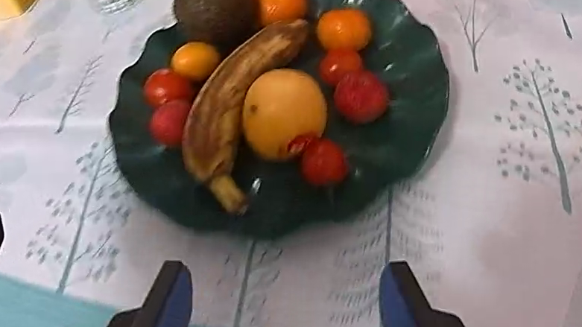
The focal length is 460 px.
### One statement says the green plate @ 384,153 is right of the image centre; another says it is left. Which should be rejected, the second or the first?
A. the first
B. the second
B

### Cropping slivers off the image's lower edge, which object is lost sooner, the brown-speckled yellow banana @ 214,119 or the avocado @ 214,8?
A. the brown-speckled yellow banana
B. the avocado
A

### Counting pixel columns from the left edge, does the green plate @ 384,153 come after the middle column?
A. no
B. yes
B

